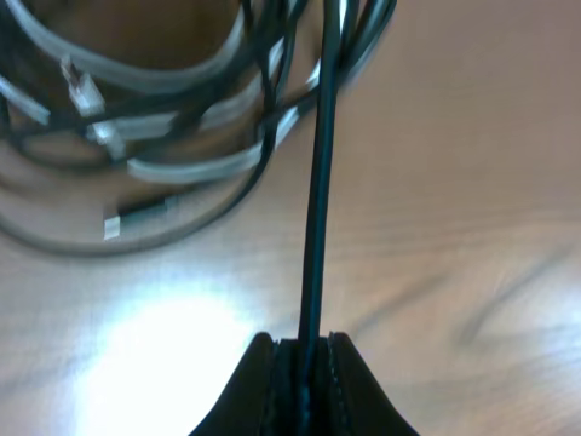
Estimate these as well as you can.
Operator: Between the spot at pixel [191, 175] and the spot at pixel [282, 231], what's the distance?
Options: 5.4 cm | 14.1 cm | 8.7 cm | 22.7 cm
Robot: 5.4 cm
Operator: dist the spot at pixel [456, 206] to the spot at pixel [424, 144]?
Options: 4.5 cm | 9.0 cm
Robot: 4.5 cm
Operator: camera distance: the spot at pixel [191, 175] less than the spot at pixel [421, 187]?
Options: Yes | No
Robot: Yes
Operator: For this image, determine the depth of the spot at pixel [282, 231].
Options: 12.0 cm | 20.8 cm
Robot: 20.8 cm
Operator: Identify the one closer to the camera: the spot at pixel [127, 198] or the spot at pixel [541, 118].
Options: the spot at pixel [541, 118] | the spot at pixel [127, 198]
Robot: the spot at pixel [127, 198]
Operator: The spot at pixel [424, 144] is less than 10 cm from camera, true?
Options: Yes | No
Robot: No
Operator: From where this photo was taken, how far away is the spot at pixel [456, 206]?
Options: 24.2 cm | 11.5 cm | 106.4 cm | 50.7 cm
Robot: 24.2 cm
